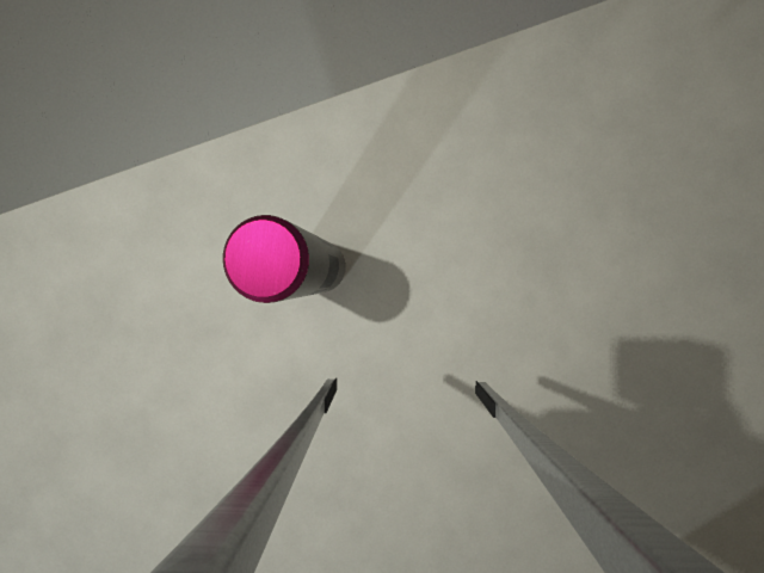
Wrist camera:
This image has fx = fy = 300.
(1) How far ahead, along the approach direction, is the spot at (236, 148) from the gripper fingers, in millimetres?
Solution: 157 mm along the approach axis.
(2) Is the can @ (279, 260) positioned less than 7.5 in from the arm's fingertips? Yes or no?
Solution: yes
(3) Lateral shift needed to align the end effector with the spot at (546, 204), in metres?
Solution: 0.147 m right or so.
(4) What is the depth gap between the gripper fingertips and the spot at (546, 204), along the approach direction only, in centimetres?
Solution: 14.7 cm in the pointing direction.
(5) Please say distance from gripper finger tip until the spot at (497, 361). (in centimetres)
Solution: Around 18.1 cm to the spot at (497, 361).
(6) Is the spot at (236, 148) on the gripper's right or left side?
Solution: Left.
